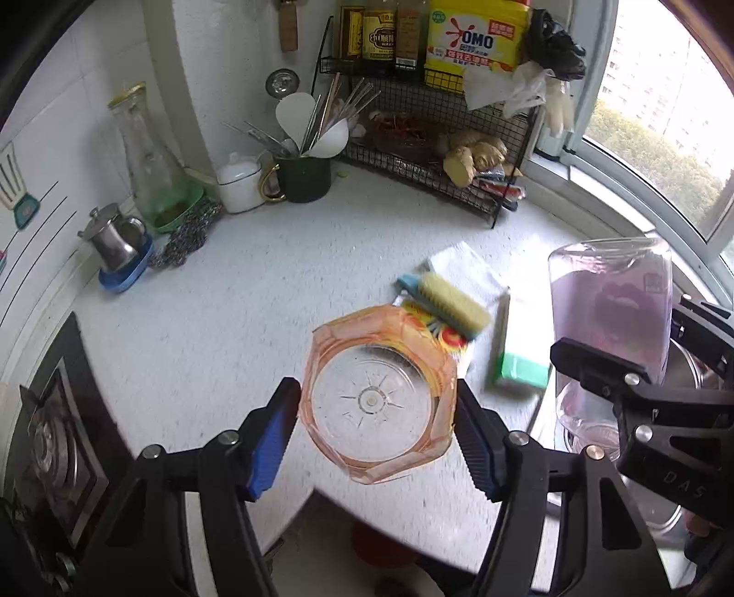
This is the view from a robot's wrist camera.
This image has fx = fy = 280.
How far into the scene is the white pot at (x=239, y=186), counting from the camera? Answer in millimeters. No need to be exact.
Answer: 352 mm
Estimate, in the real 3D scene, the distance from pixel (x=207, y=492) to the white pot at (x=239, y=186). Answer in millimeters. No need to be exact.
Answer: 401 mm
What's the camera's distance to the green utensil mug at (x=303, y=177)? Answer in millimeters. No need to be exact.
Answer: 368 mm
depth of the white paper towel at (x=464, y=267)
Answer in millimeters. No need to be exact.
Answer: 320 mm
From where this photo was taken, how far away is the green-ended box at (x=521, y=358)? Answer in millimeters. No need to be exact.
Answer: 238 mm
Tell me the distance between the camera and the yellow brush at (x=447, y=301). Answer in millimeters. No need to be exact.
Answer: 270 mm
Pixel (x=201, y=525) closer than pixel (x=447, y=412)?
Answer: no
